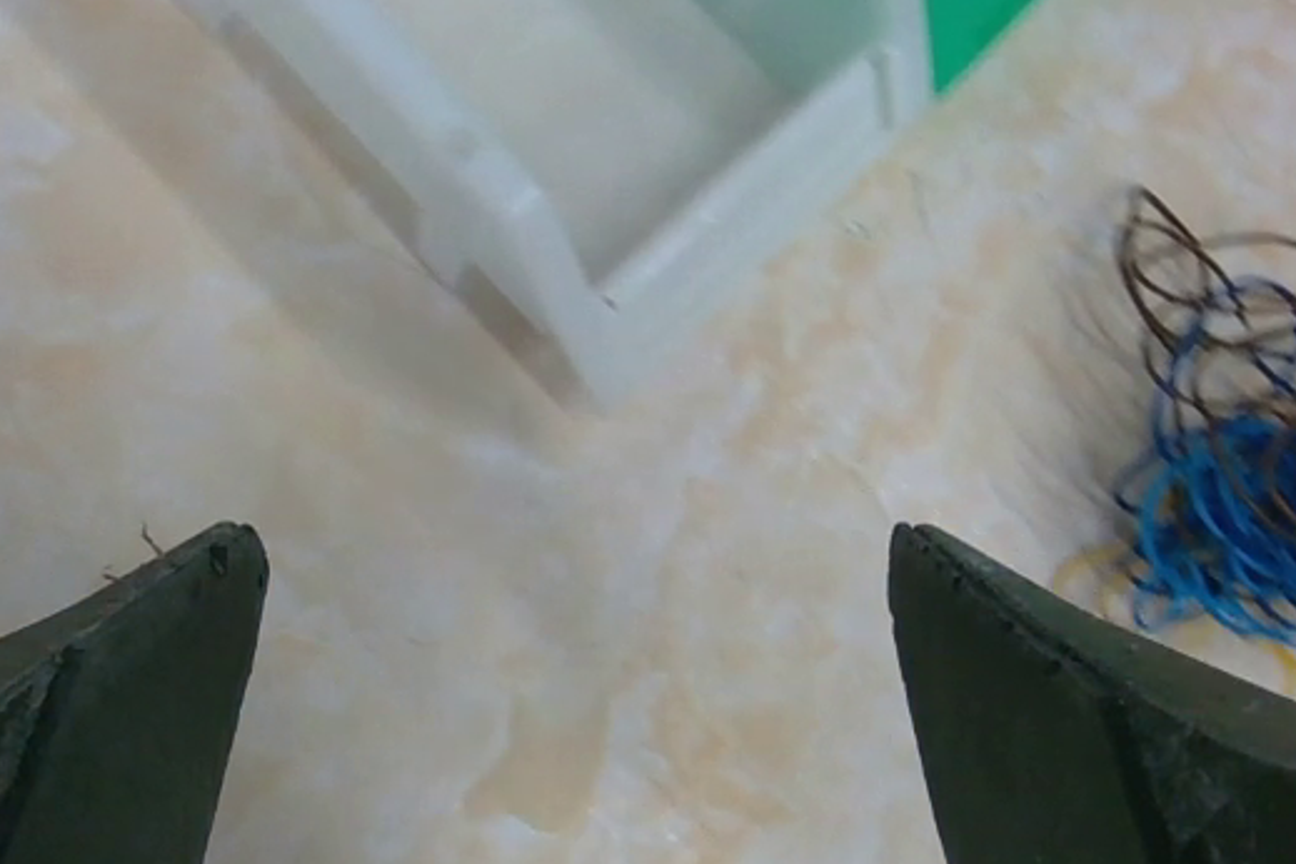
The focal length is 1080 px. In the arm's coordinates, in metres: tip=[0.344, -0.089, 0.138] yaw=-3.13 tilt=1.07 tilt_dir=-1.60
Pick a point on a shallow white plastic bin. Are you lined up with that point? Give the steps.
Shallow white plastic bin: pixel (588, 3)
Where the gripper would land if it went straight down: (532, 592)
Gap right in the picture ≈ 0.013 m
Gap up in the picture ≈ 0.161 m
Picture right, in the arm's axes = (cos(yaw), sin(yaw)) = (cos(-3.13), sin(-3.13)) = (-1.000, -0.012)
Picture up, in the arm's axes = (-sin(yaw), cos(yaw)) = (0.012, -1.000)
Move = gap right · picture right + gap up · picture up = 0.013 · (-1.000, -0.012) + 0.161 · (0.012, -1.000) = (-0.011, -0.161) m
Target = tip + move = (0.344, -0.089) + (-0.011, -0.161) = (0.333, -0.250) m
Distance to move = √((-0.011)² + (-0.161)²) = 0.161 m
Lined up (within 0.02 m)? 0.161 ≥ 0.02, so no
